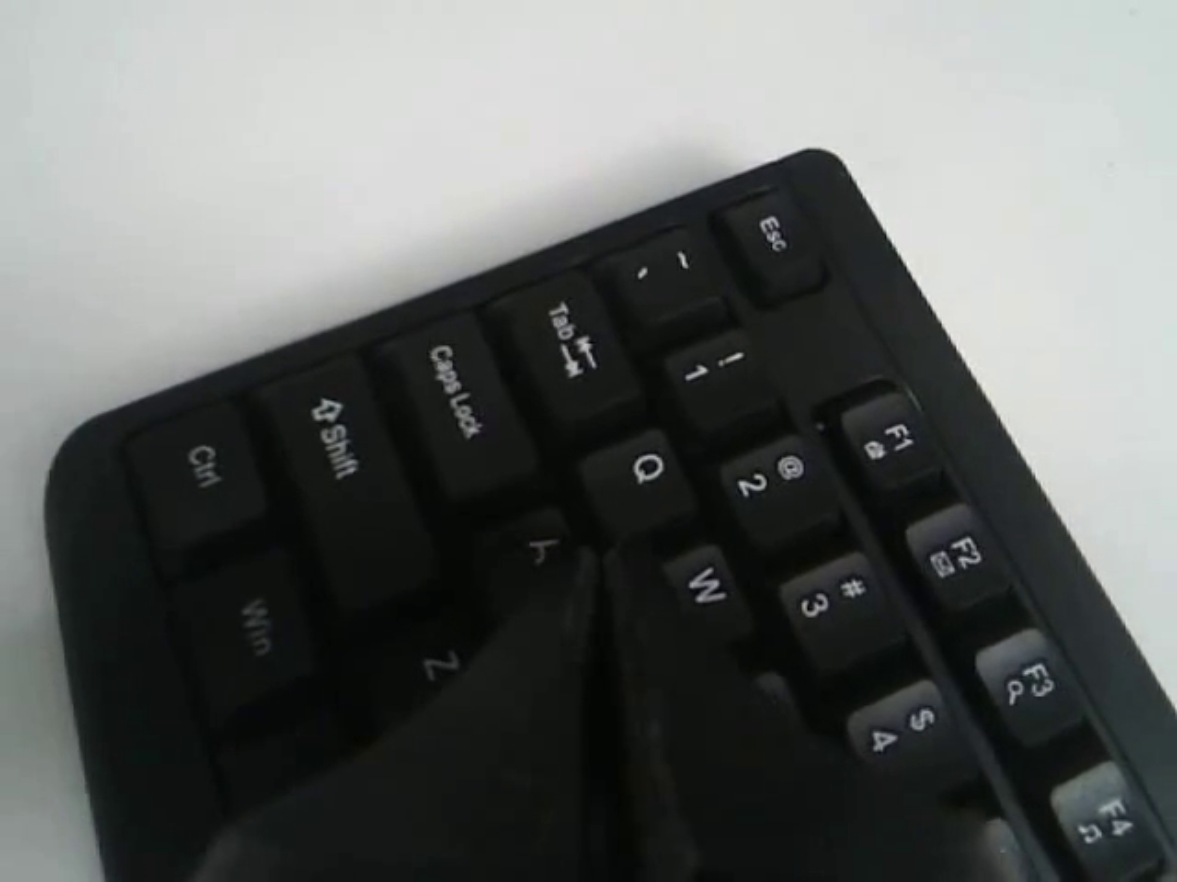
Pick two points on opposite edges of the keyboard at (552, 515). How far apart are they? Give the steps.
Actual size ≈ 14.7 cm
Edge pixels: (46, 517), (1054, 515)
Apparent size = √((1054 − 46)² + (517 − 515)²) = 1008 px
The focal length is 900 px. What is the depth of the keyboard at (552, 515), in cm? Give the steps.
Depth = focal length × actual size ÷ apparent size = 900 × 14.7 ÷ 1008 = 13.1 cm
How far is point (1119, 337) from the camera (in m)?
0.160
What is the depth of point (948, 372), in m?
0.141
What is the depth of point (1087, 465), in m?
0.152
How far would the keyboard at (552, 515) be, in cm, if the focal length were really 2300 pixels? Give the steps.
Depth = focal length × actual size ÷ apparent size = 2300 × 14.7 ÷ 1008 = 33.5 cm
